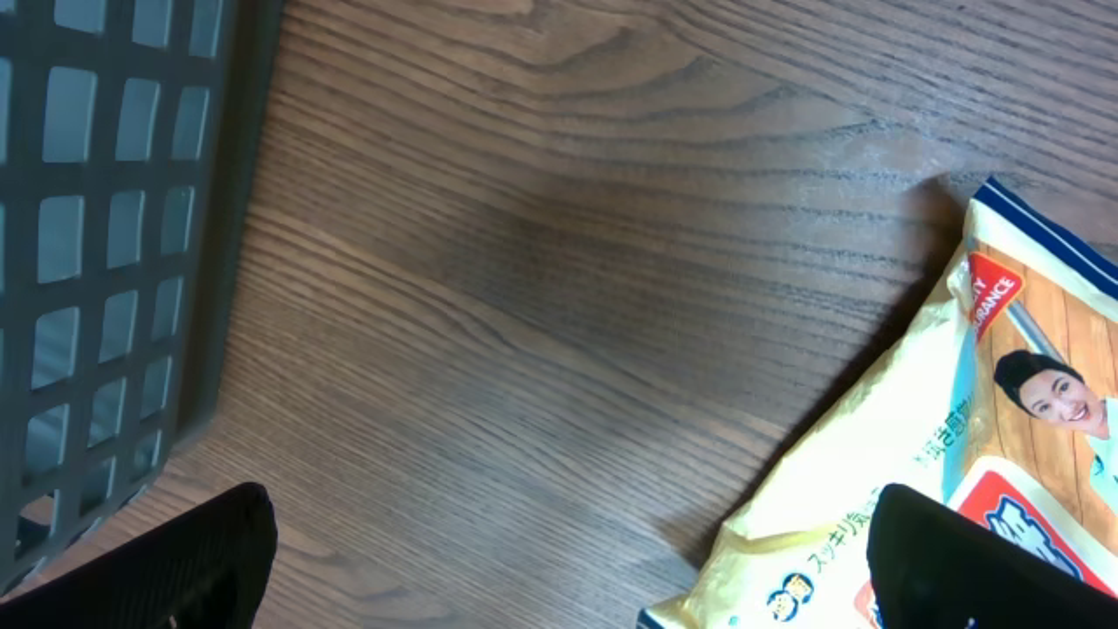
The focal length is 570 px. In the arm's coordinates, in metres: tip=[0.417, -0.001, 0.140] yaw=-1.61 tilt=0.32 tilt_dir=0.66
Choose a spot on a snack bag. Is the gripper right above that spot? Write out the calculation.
Snack bag: pixel (975, 418)
Going straight down, the gripper lands at: (632, 325)
Error right in the picture ≈ 0.114 m
Error up in the picture ≈ -0.017 m
Picture right, in the arm's axes = (cos(yaw), sin(yaw)) = (cos(-1.61), sin(-1.61)) = (-0.039, -0.999)
Picture up, in the arm's axes = (-sin(yaw), cos(yaw)) = (0.999, -0.039)
Move = error right × picture right + error up × picture up = 0.114 × (-0.039, -0.999) + (-0.017) × (0.999, -0.039) = (-0.021, -0.113) m
Target = tip + move = (0.417, -0.001) + (-0.021, -0.113) = (0.396, -0.114) m
Distance to move = √((-0.021)² + (-0.113)²) = 0.115 m
Lined up (within 0.02 m)? 0.115 ≥ 0.02, so no
